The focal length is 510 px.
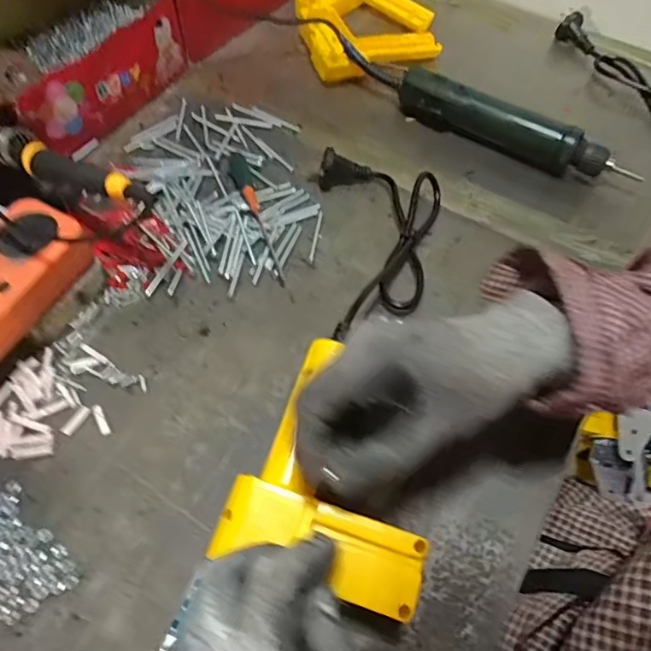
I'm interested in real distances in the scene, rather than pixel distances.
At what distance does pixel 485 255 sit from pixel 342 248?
126 mm

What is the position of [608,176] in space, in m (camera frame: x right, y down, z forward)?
(0.270, -0.142, 0.491)

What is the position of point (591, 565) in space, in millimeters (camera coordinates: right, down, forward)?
(220, 199, 427)

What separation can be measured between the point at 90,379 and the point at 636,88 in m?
0.61

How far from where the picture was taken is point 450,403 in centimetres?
25.0

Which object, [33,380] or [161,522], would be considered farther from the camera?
[33,380]

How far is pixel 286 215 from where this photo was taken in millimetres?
461

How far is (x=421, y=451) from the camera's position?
0.822 feet

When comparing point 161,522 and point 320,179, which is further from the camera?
point 320,179

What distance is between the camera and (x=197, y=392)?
37.6cm

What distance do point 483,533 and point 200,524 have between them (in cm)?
18.1

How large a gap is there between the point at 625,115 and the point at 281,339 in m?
0.46

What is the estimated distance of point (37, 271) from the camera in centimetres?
34.5

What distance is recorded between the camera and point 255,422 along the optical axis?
0.36 meters

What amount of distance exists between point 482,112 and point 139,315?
1.238 feet

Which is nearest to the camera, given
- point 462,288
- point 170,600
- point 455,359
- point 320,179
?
point 455,359

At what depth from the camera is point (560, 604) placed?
1.286ft

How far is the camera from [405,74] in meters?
0.53

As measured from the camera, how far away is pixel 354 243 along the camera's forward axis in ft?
1.47

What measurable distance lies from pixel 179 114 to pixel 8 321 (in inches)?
11.36

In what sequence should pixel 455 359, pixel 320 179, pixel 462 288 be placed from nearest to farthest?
pixel 455 359 → pixel 462 288 → pixel 320 179

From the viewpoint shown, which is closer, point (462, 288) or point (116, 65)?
point (462, 288)

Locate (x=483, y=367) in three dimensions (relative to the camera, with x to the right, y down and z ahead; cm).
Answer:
(7.8, 2.1, 25.4)
